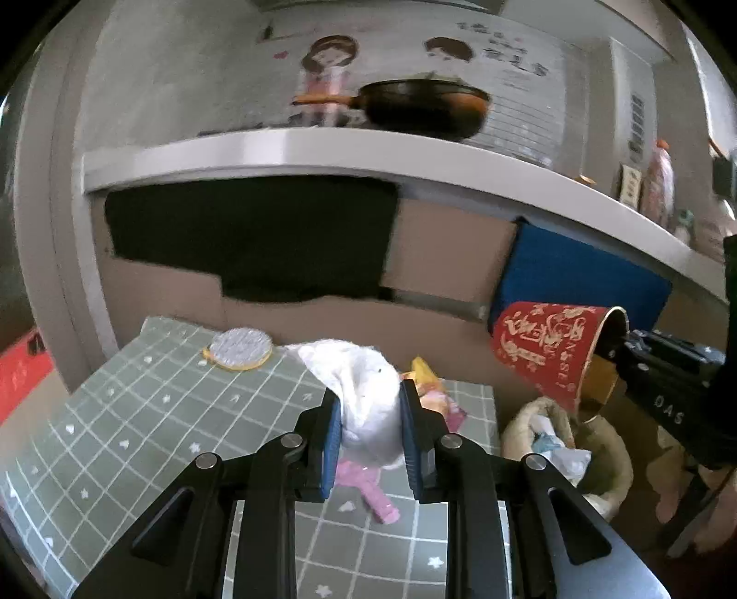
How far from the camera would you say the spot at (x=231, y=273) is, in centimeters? 42.6 centimeters, roughly.
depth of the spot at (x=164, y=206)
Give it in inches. 15.2 inches, roughly.
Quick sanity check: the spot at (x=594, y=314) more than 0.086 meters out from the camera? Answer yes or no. Yes
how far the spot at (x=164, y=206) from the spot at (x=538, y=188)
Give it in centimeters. Straight line: 59.0 centimeters.
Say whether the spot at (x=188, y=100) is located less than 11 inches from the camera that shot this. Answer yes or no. No
